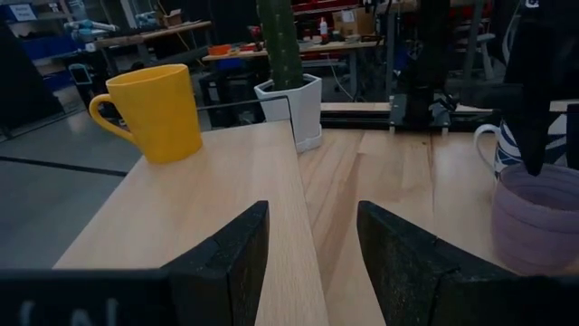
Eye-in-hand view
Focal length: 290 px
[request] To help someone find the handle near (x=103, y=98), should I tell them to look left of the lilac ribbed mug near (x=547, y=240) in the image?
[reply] yes
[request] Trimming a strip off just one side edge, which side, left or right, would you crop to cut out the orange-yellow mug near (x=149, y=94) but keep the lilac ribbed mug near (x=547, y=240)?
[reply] left
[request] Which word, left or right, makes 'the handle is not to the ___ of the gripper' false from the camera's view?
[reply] left
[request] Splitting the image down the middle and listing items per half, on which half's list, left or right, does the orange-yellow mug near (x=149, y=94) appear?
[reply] left
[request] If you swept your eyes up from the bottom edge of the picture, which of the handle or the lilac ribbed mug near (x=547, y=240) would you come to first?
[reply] the lilac ribbed mug
